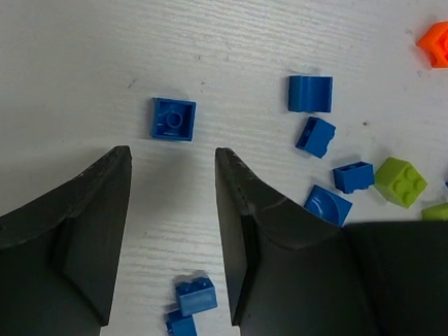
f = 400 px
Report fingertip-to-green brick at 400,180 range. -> The fingertips are 4.2 inches from the green brick at 400,180.
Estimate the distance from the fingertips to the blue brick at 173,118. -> About 0.7 inches straight-line.
